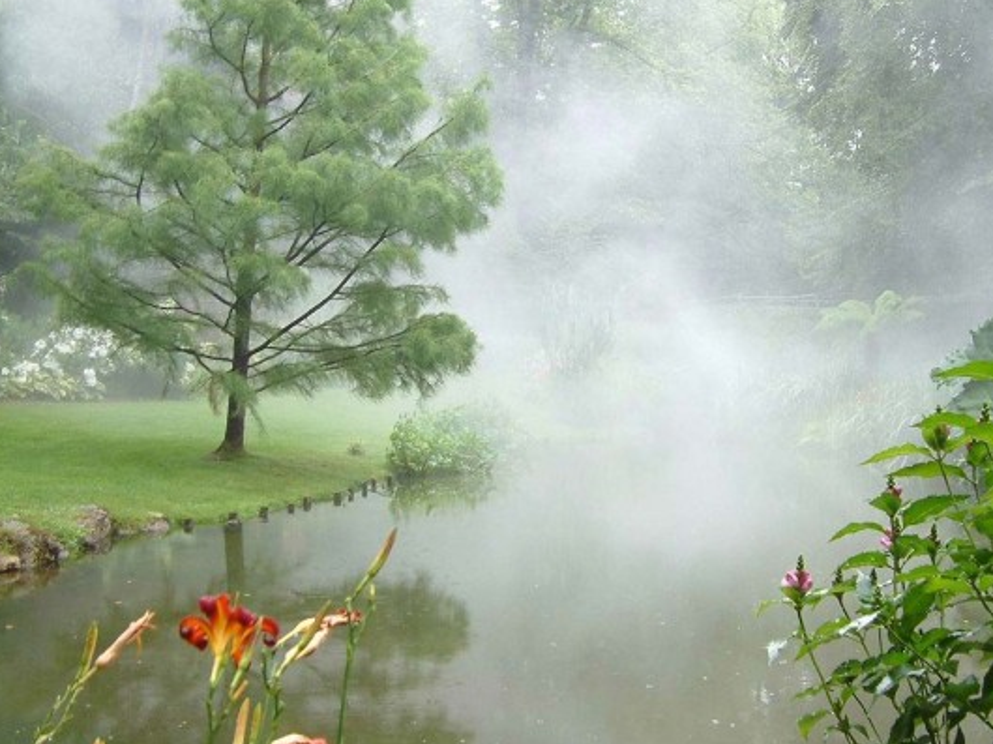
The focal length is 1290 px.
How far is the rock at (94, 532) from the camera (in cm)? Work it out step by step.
Opposite edges: (96, 506), (96, 553)
Real span ≈ 24.1 cm
Span in the image = 553 - 506 = 47 px
Distance from the camera = focal length * real span / span in the image = 1290 * 24.1 / 47 = 661.5 cm
